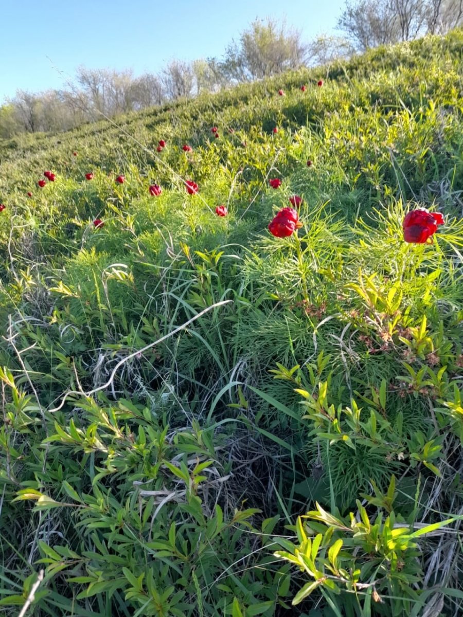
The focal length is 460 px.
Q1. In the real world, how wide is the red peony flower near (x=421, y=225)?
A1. 6.9 cm

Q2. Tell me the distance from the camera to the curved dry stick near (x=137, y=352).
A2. 86.2 cm

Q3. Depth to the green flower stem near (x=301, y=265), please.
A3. 90.7 cm

